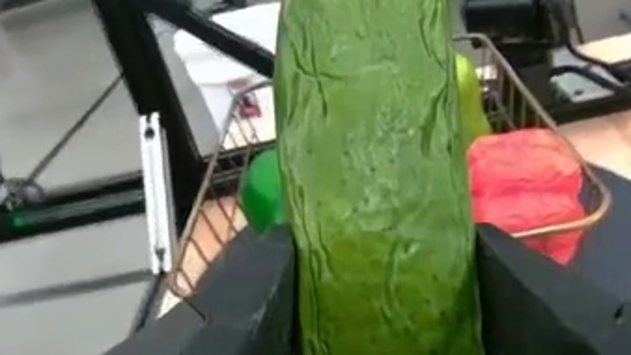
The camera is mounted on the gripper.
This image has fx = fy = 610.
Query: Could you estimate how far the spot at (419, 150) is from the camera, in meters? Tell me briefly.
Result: Measured from the camera, the spot at (419, 150) is 0.095 m away.
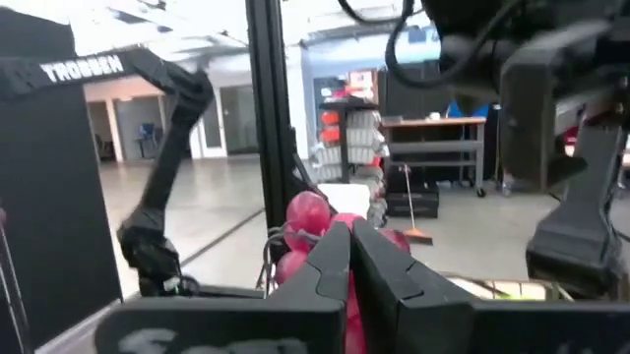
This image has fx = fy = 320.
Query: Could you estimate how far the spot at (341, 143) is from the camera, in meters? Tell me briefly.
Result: Measured from the camera, the spot at (341, 143) is 2.291 m away.
